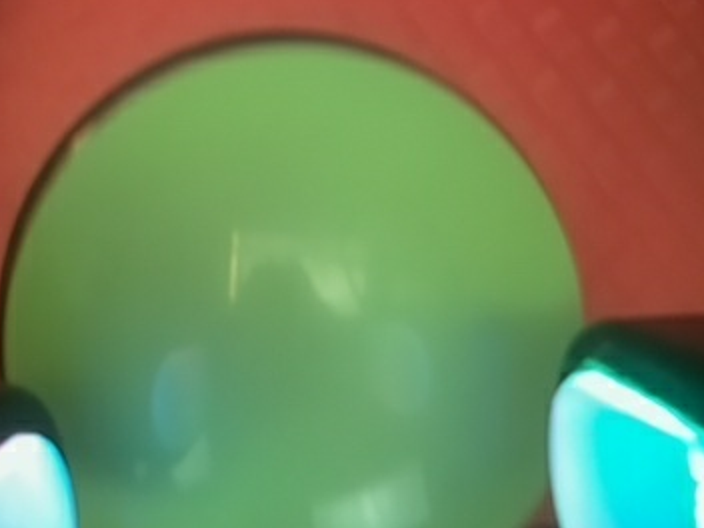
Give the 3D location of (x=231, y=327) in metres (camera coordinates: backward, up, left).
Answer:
(-0.078, -0.007, 0.014)

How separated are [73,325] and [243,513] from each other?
0.096ft

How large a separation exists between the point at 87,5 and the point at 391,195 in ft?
0.212

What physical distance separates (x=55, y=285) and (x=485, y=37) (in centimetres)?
8.2

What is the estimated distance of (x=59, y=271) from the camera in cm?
7.5

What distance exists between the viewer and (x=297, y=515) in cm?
8.0

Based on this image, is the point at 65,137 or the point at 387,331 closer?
the point at 387,331

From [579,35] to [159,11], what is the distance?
75 millimetres

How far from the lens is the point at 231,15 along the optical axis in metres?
0.108

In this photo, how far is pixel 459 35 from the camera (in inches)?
4.49

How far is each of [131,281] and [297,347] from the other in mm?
21

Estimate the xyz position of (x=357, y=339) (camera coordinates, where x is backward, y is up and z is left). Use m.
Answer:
(-0.080, -0.009, -0.001)

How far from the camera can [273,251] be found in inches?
3.09

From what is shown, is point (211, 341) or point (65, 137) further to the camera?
point (65, 137)

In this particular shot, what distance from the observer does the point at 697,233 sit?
0.122 meters

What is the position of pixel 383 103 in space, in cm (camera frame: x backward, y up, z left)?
(-8.1, 2.0, -0.4)

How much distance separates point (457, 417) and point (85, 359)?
0.045 metres

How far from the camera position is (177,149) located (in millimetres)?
77

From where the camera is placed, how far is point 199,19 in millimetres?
107

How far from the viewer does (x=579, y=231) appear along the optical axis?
0.119 meters

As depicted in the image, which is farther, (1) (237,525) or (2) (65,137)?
(2) (65,137)
